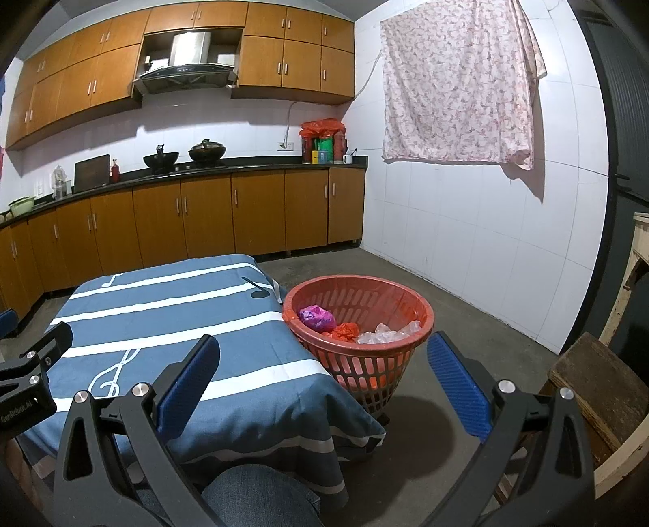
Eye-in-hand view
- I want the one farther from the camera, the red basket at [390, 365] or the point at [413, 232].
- The point at [413, 232] sits farther back.
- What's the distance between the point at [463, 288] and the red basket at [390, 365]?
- roughly 1.29 metres
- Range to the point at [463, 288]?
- 1.42 metres from the camera.
